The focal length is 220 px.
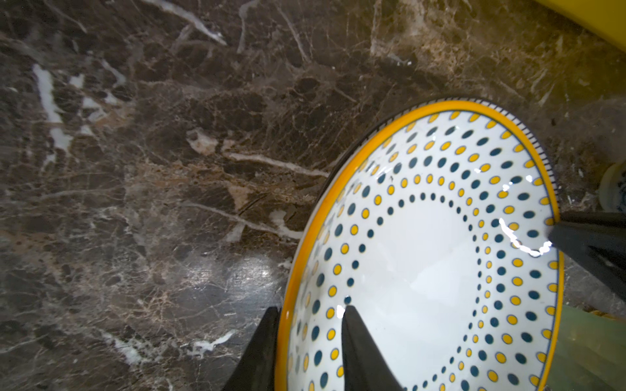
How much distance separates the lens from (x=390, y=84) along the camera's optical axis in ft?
0.514

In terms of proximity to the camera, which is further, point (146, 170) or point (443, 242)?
point (443, 242)

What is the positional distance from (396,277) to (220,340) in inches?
4.90

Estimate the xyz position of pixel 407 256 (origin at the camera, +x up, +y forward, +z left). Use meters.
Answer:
(-0.038, 0.145, -0.064)

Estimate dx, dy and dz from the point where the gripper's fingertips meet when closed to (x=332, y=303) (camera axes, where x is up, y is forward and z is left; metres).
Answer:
(-0.006, 0.030, -0.013)

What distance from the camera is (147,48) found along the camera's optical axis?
0.119 m

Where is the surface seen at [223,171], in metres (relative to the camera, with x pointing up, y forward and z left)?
(0.013, 0.136, 0.054)

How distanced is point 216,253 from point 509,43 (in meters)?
0.271

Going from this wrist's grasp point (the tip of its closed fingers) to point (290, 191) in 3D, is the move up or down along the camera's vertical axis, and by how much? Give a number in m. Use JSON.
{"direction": "up", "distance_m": 0.053}

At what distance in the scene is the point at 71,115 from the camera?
0.115m

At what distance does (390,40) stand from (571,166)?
0.222 metres

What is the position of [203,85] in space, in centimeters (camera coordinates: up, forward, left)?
(5.9, 12.8, 6.2)

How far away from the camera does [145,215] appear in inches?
5.07

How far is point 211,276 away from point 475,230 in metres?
0.189

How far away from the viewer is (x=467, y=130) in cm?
12.5

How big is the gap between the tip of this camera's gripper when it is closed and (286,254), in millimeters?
62

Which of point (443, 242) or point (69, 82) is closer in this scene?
point (69, 82)

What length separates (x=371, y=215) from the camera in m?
0.128

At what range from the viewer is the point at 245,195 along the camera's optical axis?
14.1cm

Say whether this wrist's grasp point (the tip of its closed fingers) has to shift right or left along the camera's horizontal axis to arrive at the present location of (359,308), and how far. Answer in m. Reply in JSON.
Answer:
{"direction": "right", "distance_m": 0.030}

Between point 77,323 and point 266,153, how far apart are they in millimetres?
144

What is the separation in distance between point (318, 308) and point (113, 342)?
0.128 m

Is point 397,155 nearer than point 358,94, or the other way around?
point 397,155

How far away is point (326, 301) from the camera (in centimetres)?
12.1

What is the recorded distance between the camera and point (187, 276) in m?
0.139
